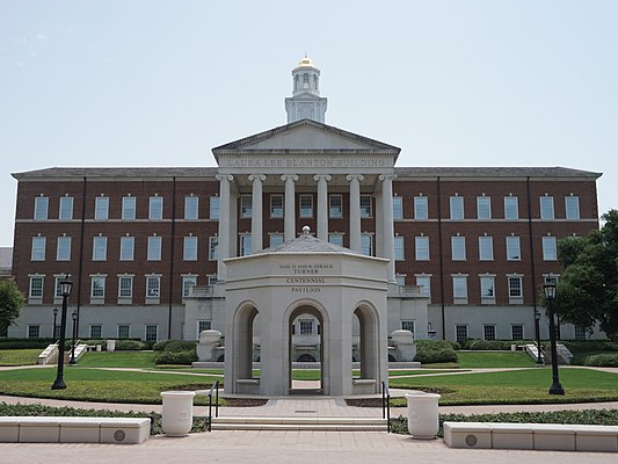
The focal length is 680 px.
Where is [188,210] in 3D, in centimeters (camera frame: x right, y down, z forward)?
(-1280, -228, 7263)

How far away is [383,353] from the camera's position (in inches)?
1013

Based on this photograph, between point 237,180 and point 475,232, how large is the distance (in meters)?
25.9

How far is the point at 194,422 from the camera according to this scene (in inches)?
712

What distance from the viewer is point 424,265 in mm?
71554

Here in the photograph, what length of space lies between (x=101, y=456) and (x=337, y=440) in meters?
5.47

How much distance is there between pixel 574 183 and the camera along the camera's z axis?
240 ft

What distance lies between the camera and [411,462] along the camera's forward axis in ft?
43.7

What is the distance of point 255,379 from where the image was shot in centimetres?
2630

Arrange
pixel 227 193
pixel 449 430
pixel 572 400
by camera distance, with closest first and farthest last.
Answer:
1. pixel 449 430
2. pixel 572 400
3. pixel 227 193

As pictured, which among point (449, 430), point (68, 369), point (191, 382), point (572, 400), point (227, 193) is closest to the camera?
point (449, 430)

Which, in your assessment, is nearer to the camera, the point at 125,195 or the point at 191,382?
the point at 191,382

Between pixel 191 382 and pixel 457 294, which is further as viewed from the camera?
pixel 457 294

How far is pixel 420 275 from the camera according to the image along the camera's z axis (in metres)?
71.2

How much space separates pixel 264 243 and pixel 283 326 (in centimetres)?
4602

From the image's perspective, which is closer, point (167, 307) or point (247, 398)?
point (247, 398)

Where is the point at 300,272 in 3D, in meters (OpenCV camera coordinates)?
(-0.30, 1.47, 25.08)

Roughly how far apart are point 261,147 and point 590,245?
2943 centimetres

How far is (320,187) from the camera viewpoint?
6353 centimetres

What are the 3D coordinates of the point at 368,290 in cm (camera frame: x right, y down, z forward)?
(224, 222, 2599)

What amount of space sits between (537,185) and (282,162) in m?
28.4

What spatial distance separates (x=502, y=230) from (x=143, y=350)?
127 feet

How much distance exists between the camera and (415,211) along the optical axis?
7246 cm
